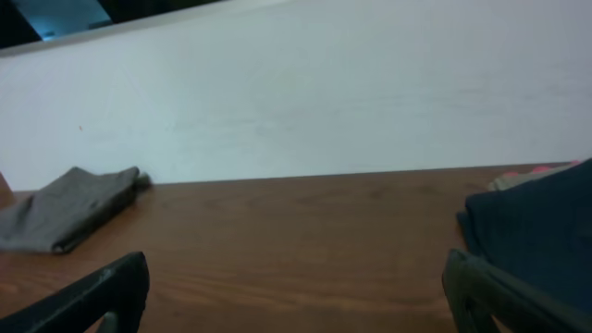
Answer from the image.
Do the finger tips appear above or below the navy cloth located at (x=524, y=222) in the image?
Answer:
below
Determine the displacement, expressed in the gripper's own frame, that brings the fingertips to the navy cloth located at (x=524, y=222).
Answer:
28.5 cm to the right; 14.6 cm down; 23.6 cm forward
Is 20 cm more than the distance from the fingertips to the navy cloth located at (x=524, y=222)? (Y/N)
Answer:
N
